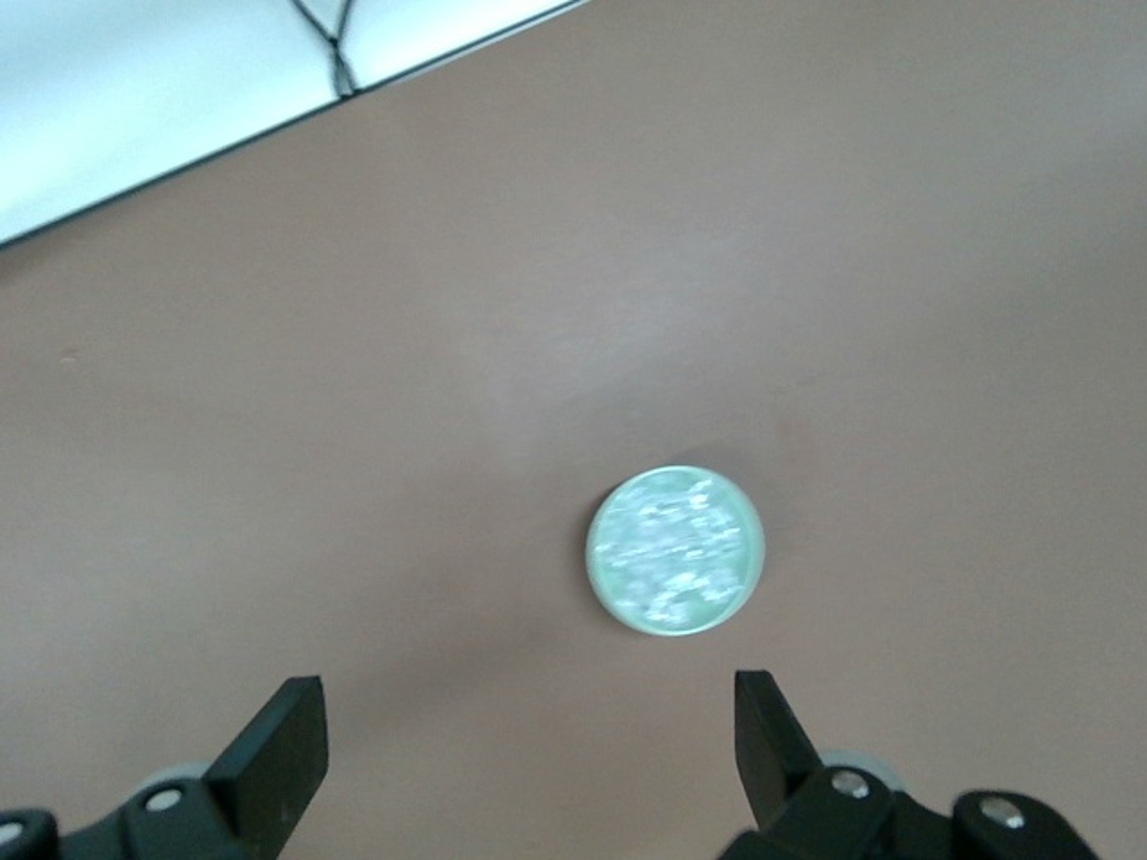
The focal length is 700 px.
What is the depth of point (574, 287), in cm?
58.8
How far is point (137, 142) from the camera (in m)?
0.551
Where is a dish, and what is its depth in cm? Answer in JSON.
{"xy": [610, 602], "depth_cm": 54.9}
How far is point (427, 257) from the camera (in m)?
0.580
